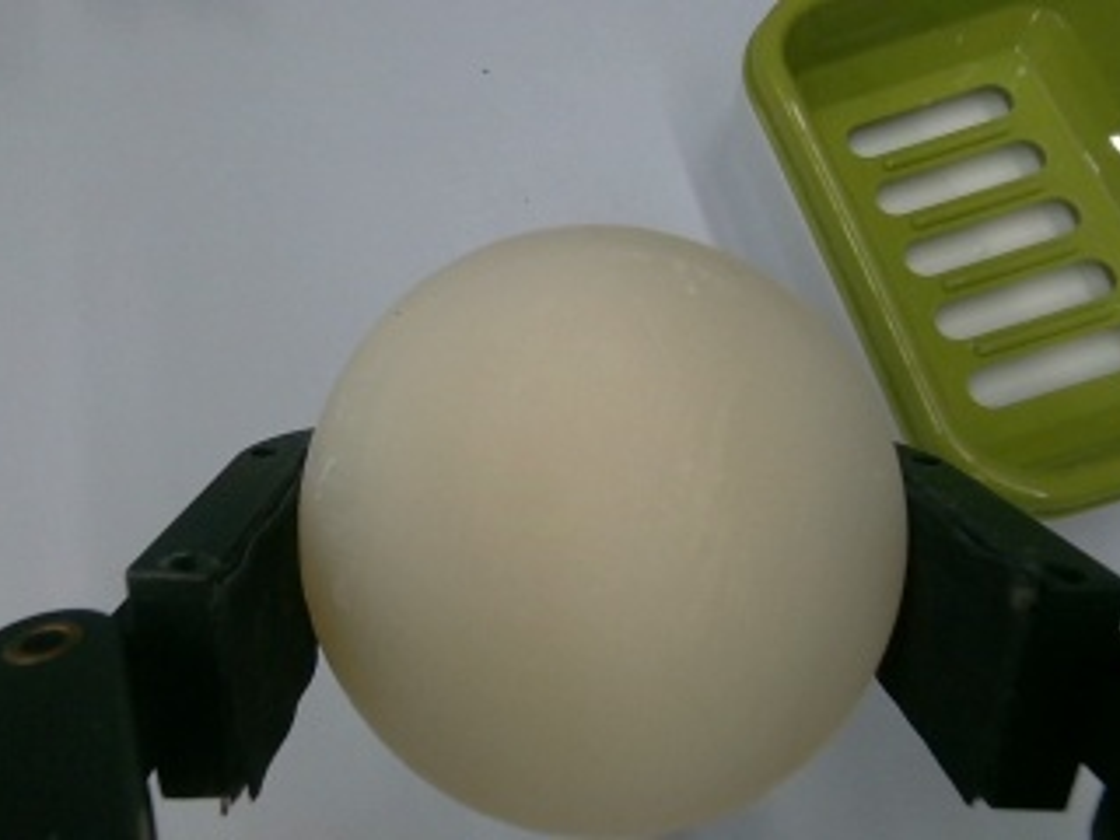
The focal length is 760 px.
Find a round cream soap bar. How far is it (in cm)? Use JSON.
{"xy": [603, 498], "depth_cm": 7.3}
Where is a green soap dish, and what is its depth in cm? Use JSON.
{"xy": [1009, 134], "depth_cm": 19.1}
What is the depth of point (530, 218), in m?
0.212
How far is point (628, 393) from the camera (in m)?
0.073
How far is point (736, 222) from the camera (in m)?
0.204
